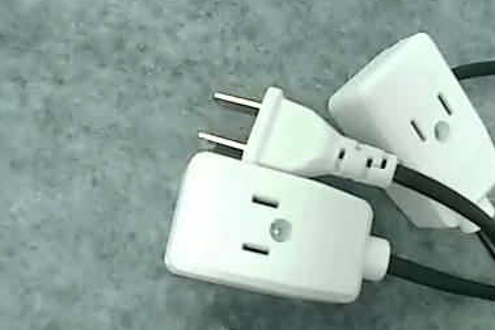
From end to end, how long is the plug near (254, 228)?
57mm
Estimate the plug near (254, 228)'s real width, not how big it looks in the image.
30mm
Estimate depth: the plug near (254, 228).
145mm
